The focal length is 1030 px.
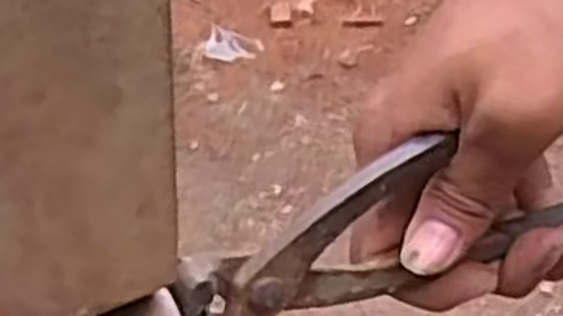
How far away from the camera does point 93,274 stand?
0.258m

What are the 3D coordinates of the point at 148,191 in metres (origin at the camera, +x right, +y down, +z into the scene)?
(-0.033, 0.008, 0.254)

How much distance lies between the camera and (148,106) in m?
0.239

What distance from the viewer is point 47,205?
0.781ft

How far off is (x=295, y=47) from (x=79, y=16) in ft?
4.822

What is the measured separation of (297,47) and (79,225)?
1.441 m

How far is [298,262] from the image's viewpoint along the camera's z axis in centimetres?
31.1

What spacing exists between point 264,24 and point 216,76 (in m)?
0.176

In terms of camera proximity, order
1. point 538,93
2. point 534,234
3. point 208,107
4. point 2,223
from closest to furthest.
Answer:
1. point 2,223
2. point 538,93
3. point 534,234
4. point 208,107

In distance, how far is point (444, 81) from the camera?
1.039 feet

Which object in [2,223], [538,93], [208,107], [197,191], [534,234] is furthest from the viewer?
[208,107]

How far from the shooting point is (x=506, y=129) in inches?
12.00

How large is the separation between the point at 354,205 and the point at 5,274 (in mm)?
115

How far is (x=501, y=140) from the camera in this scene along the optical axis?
1.006 ft

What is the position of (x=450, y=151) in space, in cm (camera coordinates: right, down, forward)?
(5.4, -0.2, 32.7)

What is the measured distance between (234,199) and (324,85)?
293 millimetres

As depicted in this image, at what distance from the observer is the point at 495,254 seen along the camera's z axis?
0.358 meters

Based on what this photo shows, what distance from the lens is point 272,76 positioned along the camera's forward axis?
160.3 cm

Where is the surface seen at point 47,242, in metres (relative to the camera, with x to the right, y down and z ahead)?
(-0.056, 0.020, 0.245)

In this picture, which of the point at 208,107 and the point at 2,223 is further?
the point at 208,107

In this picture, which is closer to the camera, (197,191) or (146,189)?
(146,189)

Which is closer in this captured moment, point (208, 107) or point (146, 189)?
point (146, 189)
